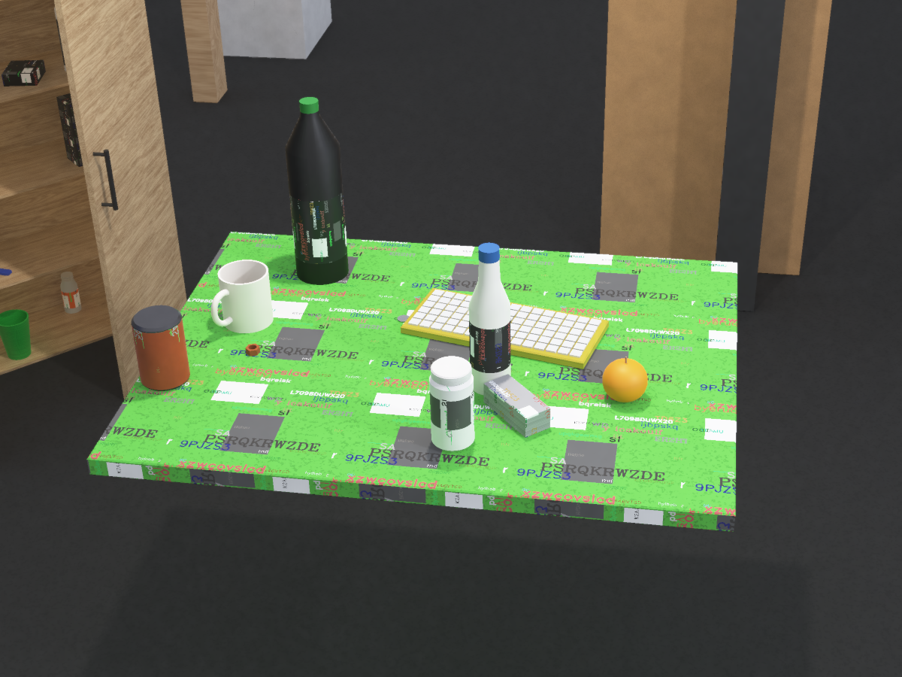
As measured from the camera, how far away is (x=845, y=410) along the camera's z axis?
3.291 meters

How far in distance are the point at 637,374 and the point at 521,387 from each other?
0.547 feet

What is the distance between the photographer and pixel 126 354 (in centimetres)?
334.7

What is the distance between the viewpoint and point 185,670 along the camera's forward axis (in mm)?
2647

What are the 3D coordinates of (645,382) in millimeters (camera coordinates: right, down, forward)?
(280, 63, 2079)

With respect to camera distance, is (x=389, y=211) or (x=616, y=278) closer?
(x=616, y=278)

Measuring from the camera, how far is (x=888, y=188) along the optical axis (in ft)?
13.881

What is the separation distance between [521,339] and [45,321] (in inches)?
73.46

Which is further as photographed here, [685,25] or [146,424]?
[685,25]

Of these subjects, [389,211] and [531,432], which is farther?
[389,211]

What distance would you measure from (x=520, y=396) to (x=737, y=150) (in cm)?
158.3

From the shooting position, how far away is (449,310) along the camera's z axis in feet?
7.550

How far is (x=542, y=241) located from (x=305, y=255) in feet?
5.558

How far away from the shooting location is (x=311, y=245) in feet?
7.791

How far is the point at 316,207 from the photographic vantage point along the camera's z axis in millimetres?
2337

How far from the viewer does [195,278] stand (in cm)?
387.7

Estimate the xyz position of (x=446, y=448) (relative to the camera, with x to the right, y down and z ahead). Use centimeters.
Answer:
(-0.7, 15.3, 200.3)
